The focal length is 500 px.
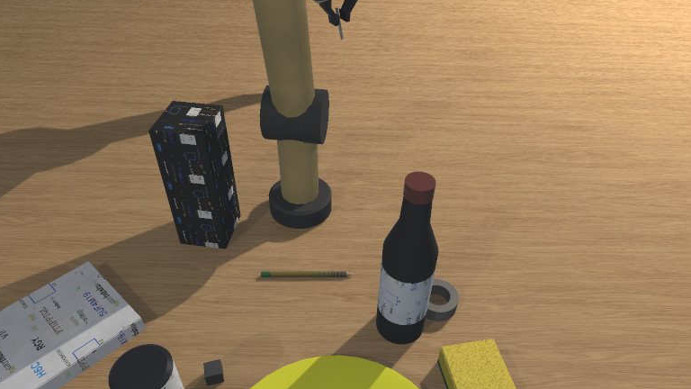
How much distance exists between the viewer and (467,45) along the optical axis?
1.26 metres

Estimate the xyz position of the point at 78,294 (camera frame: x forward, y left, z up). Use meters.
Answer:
(0.634, 0.331, -0.125)

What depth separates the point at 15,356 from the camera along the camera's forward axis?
0.57 metres

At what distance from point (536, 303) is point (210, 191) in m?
0.45

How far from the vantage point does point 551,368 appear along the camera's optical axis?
589 mm

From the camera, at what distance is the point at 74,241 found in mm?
732

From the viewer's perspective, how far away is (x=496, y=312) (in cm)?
64.8

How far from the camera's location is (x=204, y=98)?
3.418 feet

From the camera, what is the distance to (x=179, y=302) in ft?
2.15

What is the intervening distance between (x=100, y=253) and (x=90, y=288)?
8.6cm

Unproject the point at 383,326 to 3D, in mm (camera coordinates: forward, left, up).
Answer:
(604, -46, -158)

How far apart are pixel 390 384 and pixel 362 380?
0.106 feet

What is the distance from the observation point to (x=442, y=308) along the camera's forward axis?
0.63 m

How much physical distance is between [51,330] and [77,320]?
0.092 feet

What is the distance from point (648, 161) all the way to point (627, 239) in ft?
0.76

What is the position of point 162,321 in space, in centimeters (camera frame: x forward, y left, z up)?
(63.2, 22.7, -15.7)

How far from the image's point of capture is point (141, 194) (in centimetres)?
81.3
